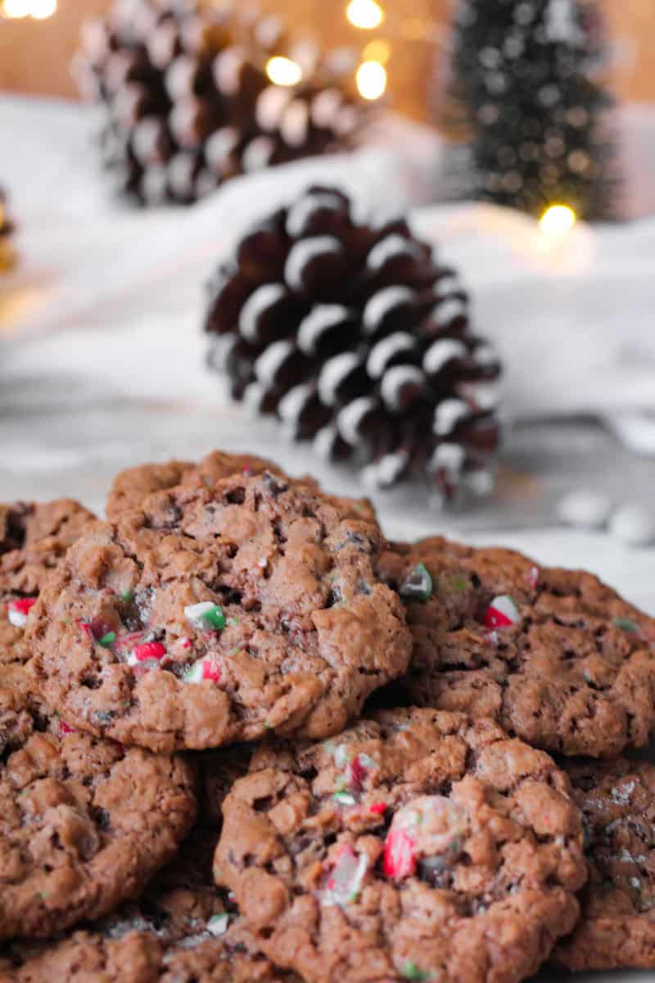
In reality, the pine cone at (359, 344) is 5.8 cm wide.
The longest side of the cookie at (220, 619) is approximately 6.9 cm.
Between the cookie at (220, 619) and the pine cone at (359, 344), the nearer to the camera turns out to be the cookie.
The maximum extent of the pine cone at (359, 344) is roughly 9.0 cm.
A straight line from the cookie at (220, 619) to the pine cone at (359, 344) would be 15.0 cm long.
